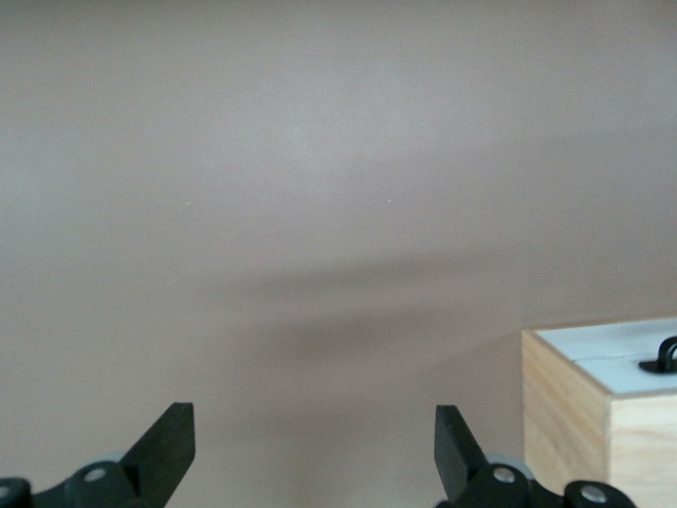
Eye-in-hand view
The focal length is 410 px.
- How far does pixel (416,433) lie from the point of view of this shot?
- 24.4 inches
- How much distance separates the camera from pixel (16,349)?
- 23.6 inches
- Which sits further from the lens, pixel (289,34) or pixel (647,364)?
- Pixel (289,34)
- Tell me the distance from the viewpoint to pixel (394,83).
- 20.9 inches
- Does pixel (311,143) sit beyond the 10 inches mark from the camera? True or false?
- True
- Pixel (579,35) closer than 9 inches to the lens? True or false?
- False
